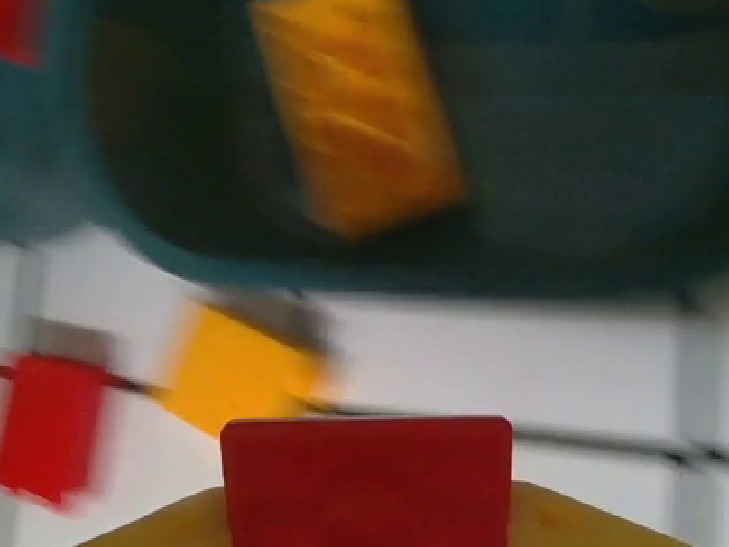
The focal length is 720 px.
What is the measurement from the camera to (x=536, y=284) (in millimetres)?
120

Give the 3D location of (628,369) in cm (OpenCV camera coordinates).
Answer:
(6.4, 2.3, 17.3)

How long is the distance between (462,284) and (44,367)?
14.0 centimetres

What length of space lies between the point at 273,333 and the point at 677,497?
0.106m

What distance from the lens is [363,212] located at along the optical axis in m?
0.174

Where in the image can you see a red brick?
(365, 504)

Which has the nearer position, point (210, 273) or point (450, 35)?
point (210, 273)

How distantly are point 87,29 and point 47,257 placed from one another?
98mm

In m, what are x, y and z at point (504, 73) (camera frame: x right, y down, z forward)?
(0.036, -0.052, 0.186)

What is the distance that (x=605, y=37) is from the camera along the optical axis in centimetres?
17.9

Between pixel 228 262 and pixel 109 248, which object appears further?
pixel 109 248

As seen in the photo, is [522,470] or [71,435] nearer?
[522,470]

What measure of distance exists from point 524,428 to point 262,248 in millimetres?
79

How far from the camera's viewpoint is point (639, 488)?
0.170m

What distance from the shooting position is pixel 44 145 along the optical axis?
0.162m

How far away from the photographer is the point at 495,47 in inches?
7.37

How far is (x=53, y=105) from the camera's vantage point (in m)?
0.150

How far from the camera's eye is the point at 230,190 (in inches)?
7.72
